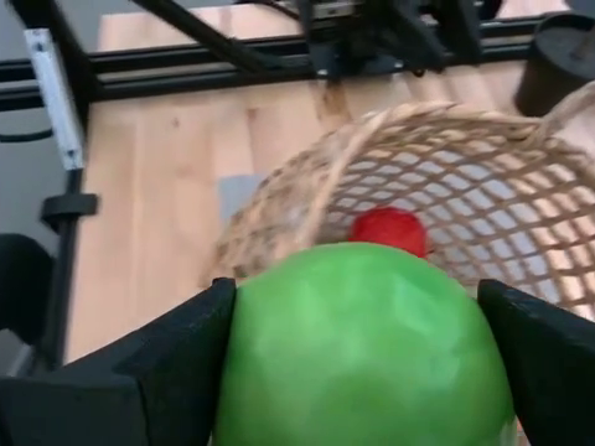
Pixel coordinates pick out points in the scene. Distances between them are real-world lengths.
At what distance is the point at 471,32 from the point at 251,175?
283 millimetres

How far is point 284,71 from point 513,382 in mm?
524

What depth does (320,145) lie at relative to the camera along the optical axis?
0.773 ft

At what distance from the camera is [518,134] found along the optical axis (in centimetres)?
26.0

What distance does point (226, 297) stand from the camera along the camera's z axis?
95mm

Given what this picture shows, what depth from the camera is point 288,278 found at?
90mm

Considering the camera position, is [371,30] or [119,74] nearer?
[371,30]

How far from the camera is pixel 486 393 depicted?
0.077 metres

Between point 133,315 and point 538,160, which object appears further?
point 133,315

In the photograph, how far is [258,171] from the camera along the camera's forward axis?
488 millimetres

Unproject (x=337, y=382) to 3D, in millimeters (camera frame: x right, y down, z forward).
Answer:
(7, 29, 72)

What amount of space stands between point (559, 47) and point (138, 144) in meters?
0.533

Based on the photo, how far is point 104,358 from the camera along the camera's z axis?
6.6cm

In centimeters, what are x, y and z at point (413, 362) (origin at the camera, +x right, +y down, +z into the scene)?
(2.2, 2.6, 7.3)

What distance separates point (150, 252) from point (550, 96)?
515 mm

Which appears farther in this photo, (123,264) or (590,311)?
(123,264)

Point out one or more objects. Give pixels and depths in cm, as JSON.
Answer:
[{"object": "round green fruit", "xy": [358, 353], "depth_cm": 7.4}]

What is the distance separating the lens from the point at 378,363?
0.239ft
